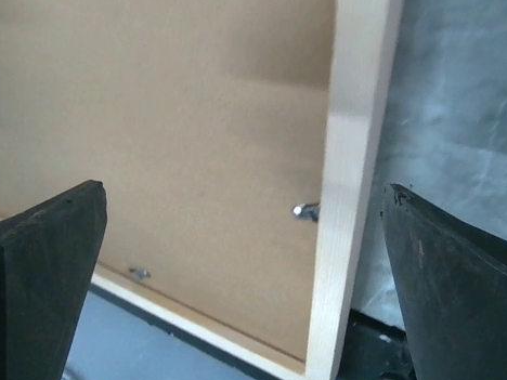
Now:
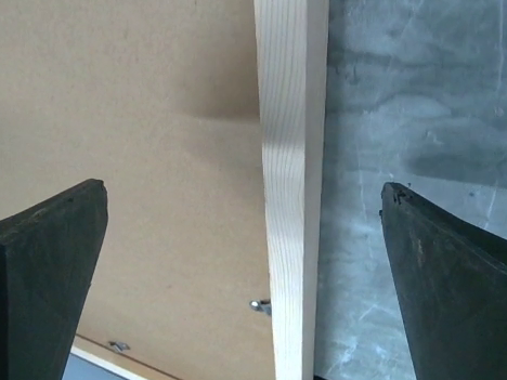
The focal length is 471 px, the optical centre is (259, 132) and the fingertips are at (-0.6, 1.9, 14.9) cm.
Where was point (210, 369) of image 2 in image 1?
[237, 298]
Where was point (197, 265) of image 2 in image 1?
[236, 164]
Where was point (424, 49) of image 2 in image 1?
out of view
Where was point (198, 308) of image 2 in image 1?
[231, 220]
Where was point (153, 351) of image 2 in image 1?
[175, 277]
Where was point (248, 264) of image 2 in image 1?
[295, 159]
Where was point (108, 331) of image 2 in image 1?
[129, 255]
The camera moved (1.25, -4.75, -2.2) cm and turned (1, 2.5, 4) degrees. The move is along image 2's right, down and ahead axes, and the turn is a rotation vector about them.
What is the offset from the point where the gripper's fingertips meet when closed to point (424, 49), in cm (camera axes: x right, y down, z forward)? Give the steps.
In image 1: out of view, so can't triangulate
Estimated depth ≈ 13.2 cm
Right of the camera = (x - centre x) · depth / focal length = (424 - 259) · 13.2 / 471 = 4.6 cm
Down from the camera = (y - centre y) · depth / focal length = (49 - 132) · 13.2 / 471 = -2.3 cm
From the fingertips = (right, down, depth) - fingertips = (4.6, -2.3, 13.2) - (-0.6, 1.9, 14.9) = (5.2, -4.2, -1.7) cm
Between the fingers? no
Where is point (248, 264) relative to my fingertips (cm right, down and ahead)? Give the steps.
In image 1: (295, 159)
Lens distortion: small
With the camera's turn undone = (295, 159) rotated by (-1, -2.5, -4) degrees = (277, 165)
Disparity in y = 165 - 264 = -99 px
Pixels from centre = 165 - 132 = 33 px
Depth = (focal length · move down - pixels from centre · move ahead) / disparity = (471 · (-4.75) - 33 · (-2.2)) / (-99) = (-2237.25 - (-72.6)) / (-99) = -2164.65 / (-99) = 21.9 cm
Right of the camera = (x - centre x) · depth / focal length = (248 - 259) · 21.9 / 471 = -0.5 cm
Down from the camera = (y - centre y) · depth / focal length = (264 - 132) · 21.9 / 471 = 6.1 cm
From the fingertips = (right, down, depth) - fingertips = (-0.5, 6.1, 21.9) - (-0.6, 1.9, 14.9) = (0.1, 4.2, 7.0) cm
Between the fingers? no
